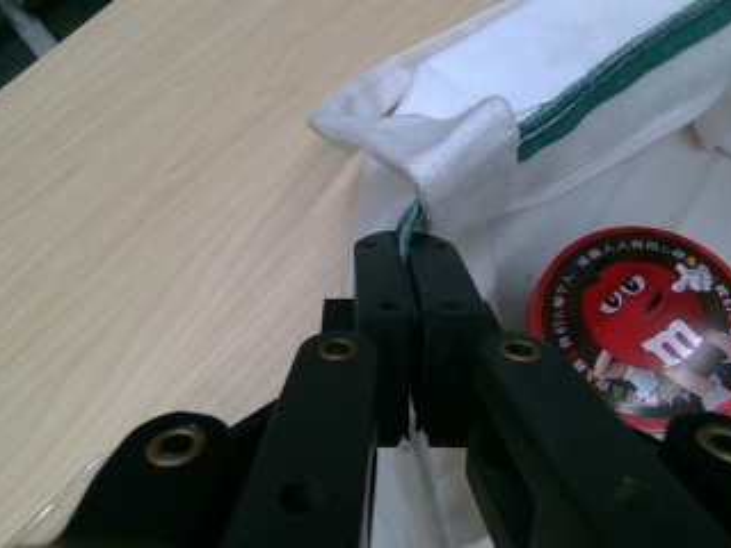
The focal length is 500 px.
Could you figure out which of pixel 489,409 and pixel 5,375 is farther away?
Pixel 5,375.
From the viewpoint of this shot, is the white handle strap near 460,149 under 0.07m away?
No.
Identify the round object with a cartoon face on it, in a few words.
An M&M's candy container
Need depth of pixel 46,122 from the camera. [m]
About 0.339m.
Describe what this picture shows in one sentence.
A black gripper pinches a piece of white fabric with a coloured stripe above a light wood-grain table, with a round M&M's container lying to the right.
State how much farther from the camera pixel 220,268 is than pixel 396,343. [m]
About 0.186m.
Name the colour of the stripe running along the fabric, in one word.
Green
